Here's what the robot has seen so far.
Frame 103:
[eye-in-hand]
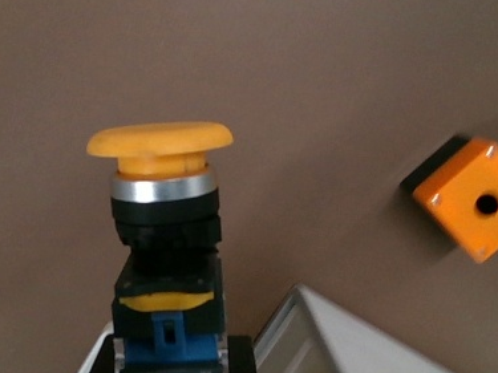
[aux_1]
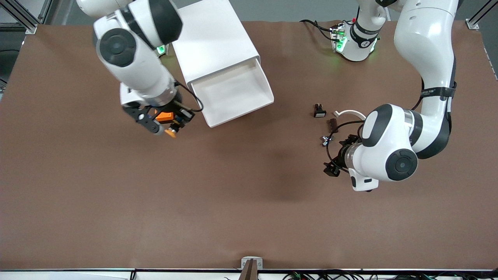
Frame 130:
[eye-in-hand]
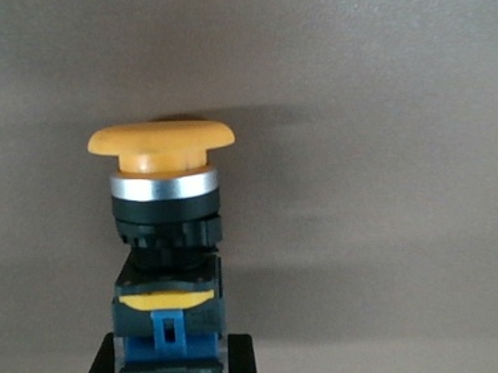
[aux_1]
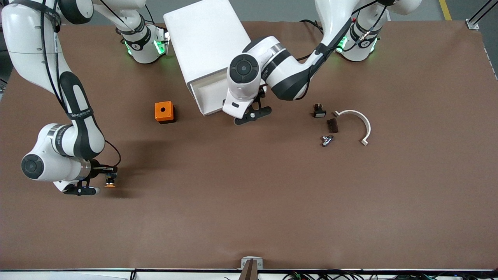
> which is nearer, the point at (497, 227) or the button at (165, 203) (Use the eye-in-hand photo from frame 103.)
The button at (165, 203) is closer to the camera.
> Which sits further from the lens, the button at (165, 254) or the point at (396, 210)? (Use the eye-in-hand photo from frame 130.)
It's the point at (396, 210).
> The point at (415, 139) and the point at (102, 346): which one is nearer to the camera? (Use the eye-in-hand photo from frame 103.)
I'd say the point at (102, 346).
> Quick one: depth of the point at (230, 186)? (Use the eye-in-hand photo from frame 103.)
Close to 488 mm.
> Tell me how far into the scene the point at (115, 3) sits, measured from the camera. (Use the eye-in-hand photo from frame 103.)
I'd estimate 437 mm.
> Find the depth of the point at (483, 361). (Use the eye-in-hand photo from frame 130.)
The point at (483, 361) sits about 191 mm away.
